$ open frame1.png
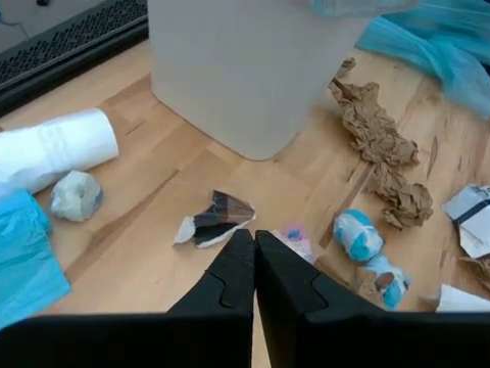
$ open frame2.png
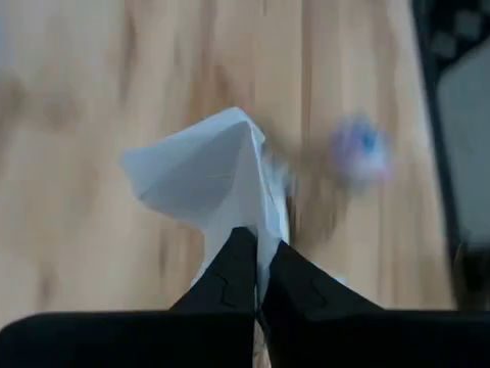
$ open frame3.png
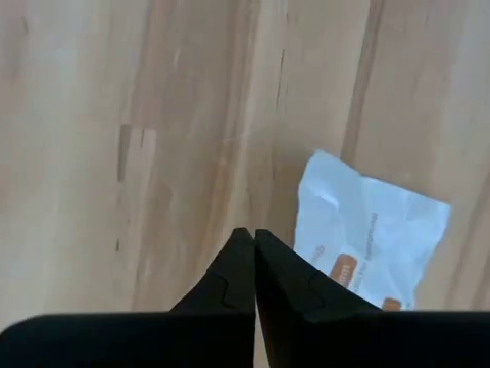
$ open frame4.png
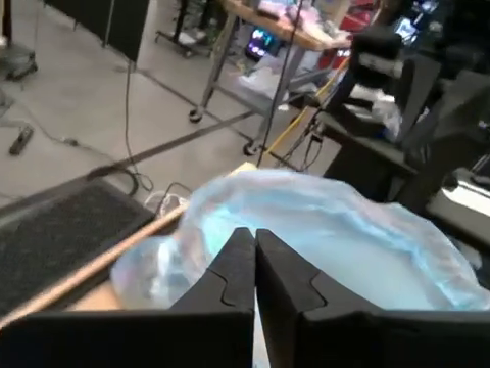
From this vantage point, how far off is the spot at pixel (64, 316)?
around 3.3 cm

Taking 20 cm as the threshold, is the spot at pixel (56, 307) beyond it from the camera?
yes

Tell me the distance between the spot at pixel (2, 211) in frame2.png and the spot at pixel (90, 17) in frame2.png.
around 17.2 cm

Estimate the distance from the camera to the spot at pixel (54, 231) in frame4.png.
around 85.4 cm

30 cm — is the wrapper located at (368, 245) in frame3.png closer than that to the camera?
yes

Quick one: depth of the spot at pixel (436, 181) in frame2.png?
around 31.1 cm

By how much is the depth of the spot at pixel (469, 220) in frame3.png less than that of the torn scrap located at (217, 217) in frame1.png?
15.0 cm

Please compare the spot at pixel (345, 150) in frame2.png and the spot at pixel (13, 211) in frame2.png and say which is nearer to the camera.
the spot at pixel (13, 211) in frame2.png

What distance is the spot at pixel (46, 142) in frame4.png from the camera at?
around 200.9 cm

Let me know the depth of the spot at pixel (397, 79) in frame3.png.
around 15.7 cm

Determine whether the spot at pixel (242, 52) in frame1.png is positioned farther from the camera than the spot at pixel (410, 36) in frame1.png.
no

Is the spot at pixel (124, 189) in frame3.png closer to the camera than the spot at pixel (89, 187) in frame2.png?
yes

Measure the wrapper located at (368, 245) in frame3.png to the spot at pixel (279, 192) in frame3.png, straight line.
around 4.8 cm

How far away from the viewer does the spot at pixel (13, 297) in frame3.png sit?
around 16.0 cm

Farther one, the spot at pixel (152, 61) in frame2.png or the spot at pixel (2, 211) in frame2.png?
the spot at pixel (152, 61) in frame2.png

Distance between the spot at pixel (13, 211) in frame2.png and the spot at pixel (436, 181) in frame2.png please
around 34.1 cm

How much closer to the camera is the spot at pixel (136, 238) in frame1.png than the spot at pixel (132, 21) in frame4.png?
288.3 cm

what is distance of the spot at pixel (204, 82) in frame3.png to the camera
around 15.5 cm

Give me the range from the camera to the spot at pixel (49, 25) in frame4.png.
around 346.2 cm

